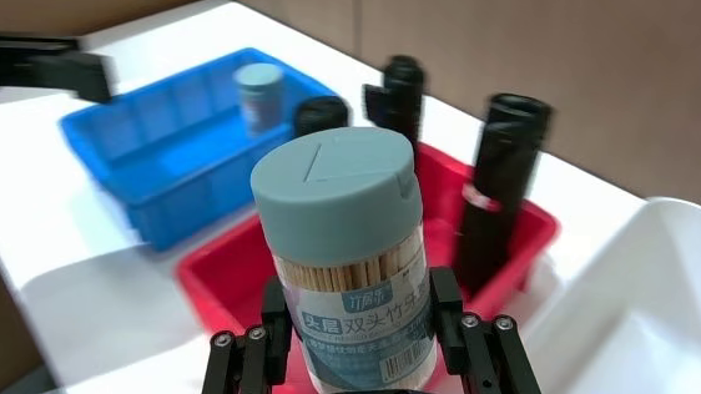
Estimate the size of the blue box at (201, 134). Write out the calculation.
True span ≈ 23.9 cm
Edges: (104, 189), (304, 76)
Apparent span = √((304 − 104)² + (189 − 76)²) = 230 px
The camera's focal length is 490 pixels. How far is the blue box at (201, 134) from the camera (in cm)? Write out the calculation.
Distance = focal length × true span / apparent span = 490 × 23.9 / 230 = 50.9 cm
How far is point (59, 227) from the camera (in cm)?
47.1
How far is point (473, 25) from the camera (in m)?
0.562
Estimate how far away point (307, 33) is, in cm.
79.5
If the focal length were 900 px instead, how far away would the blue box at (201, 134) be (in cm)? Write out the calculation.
Distance = focal length × true span / apparent span = 900 × 23.9 / 230 = 93.5 cm
